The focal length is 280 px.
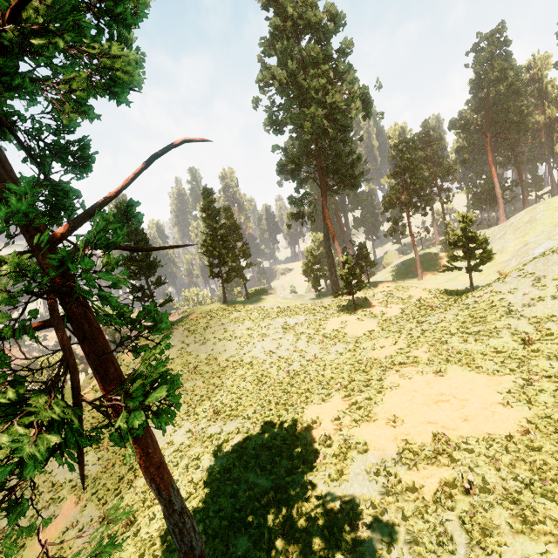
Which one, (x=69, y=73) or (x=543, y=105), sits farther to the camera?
(x=543, y=105)

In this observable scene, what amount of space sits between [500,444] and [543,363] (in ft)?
19.1

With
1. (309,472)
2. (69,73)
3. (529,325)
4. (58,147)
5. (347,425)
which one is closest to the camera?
(69,73)

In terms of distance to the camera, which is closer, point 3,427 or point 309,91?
point 3,427

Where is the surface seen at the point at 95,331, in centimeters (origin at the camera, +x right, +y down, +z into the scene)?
(-354, 102, 538)

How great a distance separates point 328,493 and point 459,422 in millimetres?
6162

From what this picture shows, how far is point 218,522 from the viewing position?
11195 millimetres

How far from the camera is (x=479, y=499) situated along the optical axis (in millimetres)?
8070

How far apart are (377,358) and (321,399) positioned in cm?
551

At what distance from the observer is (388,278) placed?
54906 mm

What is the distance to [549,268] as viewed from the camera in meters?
17.7

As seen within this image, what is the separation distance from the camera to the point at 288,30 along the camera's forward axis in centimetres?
3194

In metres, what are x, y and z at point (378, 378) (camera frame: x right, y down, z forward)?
(5.94, 5.94, 16.59)

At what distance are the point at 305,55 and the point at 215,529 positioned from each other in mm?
41291

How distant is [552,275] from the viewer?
1712 centimetres

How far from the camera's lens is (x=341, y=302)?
35000mm

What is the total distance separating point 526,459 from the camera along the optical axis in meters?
8.97

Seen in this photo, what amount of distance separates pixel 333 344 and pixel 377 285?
1671 cm

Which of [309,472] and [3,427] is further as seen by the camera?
[309,472]

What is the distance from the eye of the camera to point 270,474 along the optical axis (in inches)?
485

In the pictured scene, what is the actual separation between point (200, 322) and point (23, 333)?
33.2 metres

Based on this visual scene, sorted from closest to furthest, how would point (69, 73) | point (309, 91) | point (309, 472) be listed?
point (69, 73), point (309, 472), point (309, 91)

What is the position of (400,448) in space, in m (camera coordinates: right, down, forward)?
(4.81, 6.70, 11.03)
